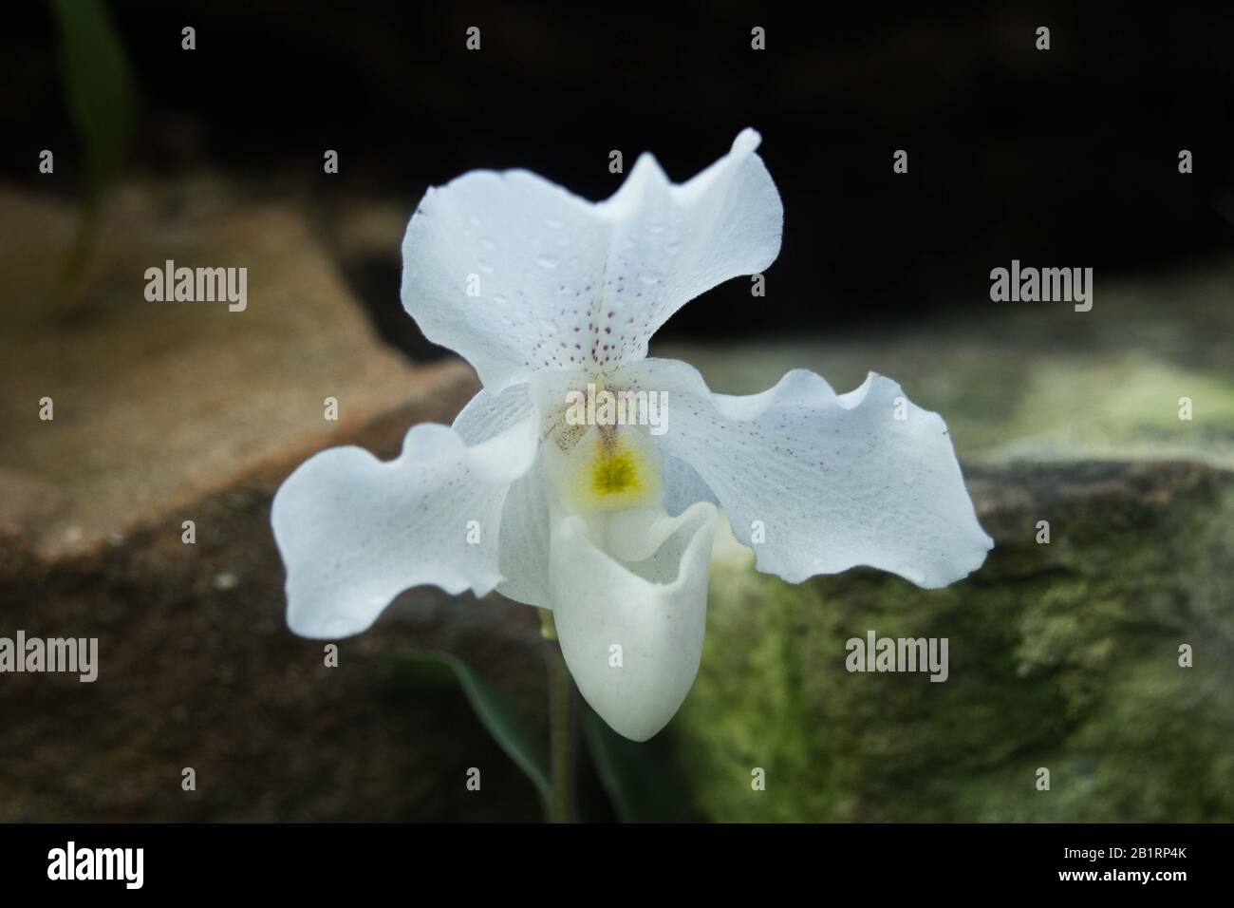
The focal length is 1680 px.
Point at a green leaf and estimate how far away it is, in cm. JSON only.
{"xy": [495, 717], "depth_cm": 28.1}
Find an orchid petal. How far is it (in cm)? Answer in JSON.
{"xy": [580, 259], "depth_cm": 22.3}
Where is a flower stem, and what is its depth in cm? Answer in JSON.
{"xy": [560, 726], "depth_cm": 26.3}
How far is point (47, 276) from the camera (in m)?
0.412
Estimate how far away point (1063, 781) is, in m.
0.278
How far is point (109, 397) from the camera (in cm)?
36.4
